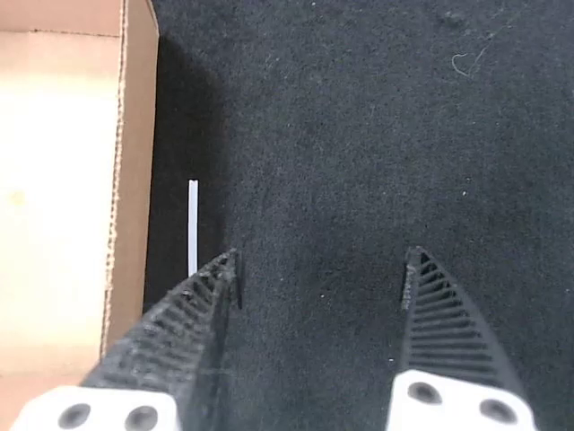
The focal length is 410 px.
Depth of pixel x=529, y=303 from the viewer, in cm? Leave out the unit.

17.7

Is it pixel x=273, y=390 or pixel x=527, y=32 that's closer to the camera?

pixel x=273, y=390

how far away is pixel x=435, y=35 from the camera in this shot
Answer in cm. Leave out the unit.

18.9

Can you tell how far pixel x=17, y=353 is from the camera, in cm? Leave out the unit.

15.8

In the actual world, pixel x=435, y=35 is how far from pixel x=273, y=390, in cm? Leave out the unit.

17.3

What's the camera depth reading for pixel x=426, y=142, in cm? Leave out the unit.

18.2

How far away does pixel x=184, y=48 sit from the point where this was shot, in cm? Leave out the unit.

18.0

